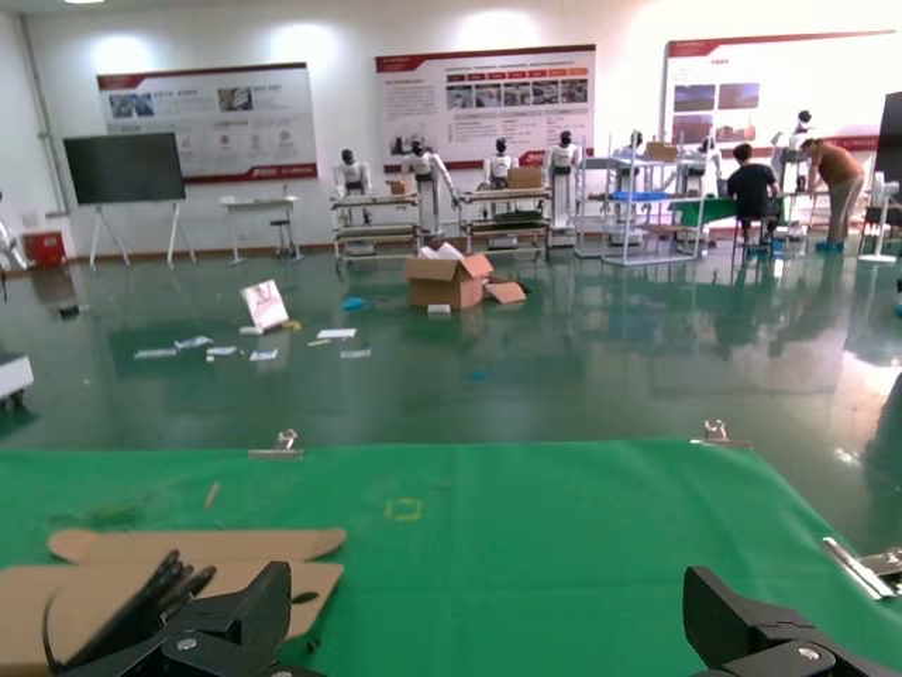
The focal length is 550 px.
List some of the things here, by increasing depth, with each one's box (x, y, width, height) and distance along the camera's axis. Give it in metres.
1. open cardboard box: [0, 529, 347, 148]; 0.525 m
2. silver binder clip: [248, 429, 55, 29]; 0.802 m
3. flattened brown cardboard: [406, 254, 86, 56]; 4.198 m
4. flattened brown cardboard: [485, 282, 41, 23]; 4.549 m
5. wall poster board: [662, 31, 233, 120]; 6.226 m
6. white metal rack: [331, 195, 90, 73]; 6.401 m
7. humanoid robot: [543, 131, 39, 99]; 6.432 m
8. flattened brown cardboard: [509, 166, 35, 23]; 6.446 m
9. humanoid robot: [483, 138, 36, 51]; 6.505 m
10. humanoid robot: [402, 140, 57, 93]; 6.563 m
11. wall poster board: [376, 45, 219, 127]; 6.713 m
12. humanoid robot: [334, 150, 38, 74]; 6.730 m
13. wall poster board: [97, 63, 220, 120]; 7.032 m
14. red box: [23, 231, 43, 37]; 7.187 m
15. black display screen: [63, 133, 122, 72]; 7.256 m

